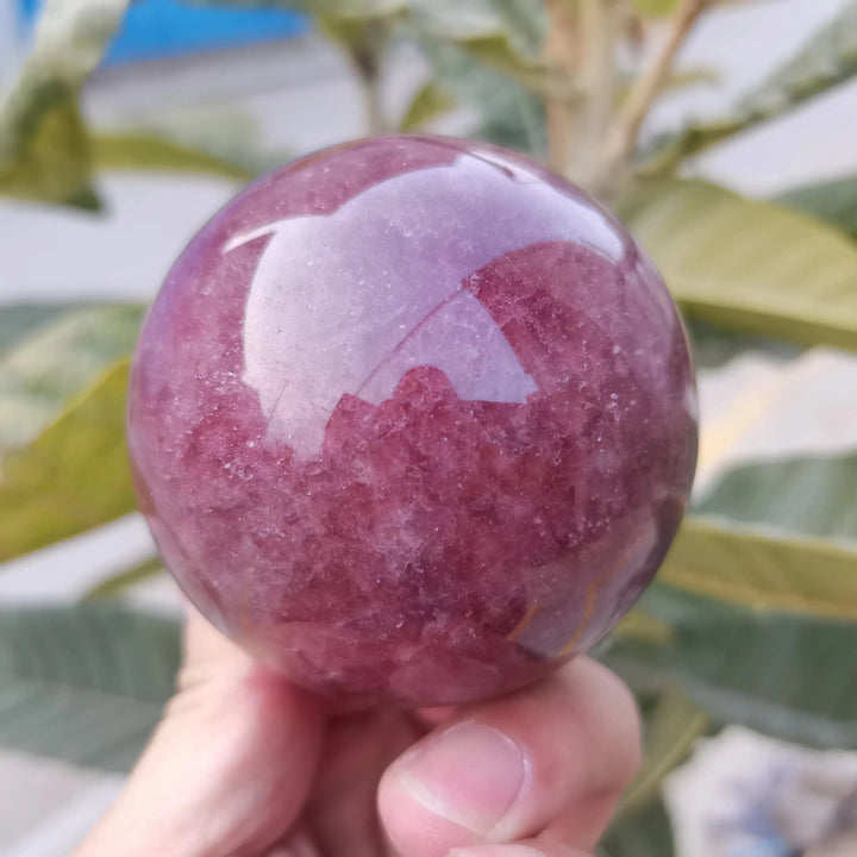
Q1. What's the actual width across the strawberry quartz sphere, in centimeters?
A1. 6.0 cm

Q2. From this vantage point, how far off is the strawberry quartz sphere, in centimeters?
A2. 16.7 cm

